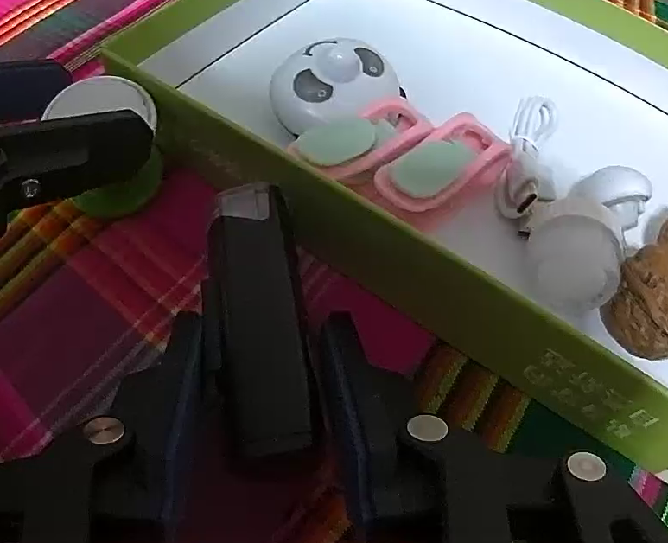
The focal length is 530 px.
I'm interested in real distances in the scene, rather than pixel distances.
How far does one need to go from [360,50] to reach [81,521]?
15.7 cm

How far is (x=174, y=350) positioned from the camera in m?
0.10

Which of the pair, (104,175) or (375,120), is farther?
(375,120)

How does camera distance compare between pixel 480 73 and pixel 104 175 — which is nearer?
pixel 104 175

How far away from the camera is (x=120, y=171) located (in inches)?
4.81

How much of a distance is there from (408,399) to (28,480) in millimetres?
64

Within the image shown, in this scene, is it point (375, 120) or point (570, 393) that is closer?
point (570, 393)

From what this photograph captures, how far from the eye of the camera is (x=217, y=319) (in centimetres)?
11.5

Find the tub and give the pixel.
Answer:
(123, 194)

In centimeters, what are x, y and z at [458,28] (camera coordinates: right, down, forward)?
(5.7, -10.3, 21.1)

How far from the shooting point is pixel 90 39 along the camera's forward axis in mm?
208

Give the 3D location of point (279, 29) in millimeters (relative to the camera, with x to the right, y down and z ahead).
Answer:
(-21, -101, 205)

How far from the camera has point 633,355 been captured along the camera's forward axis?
135 millimetres

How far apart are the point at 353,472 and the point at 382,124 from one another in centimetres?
10.3

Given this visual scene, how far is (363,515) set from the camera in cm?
7.2

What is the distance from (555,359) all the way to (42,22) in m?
0.27

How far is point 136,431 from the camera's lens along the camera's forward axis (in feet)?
0.26

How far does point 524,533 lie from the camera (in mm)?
75
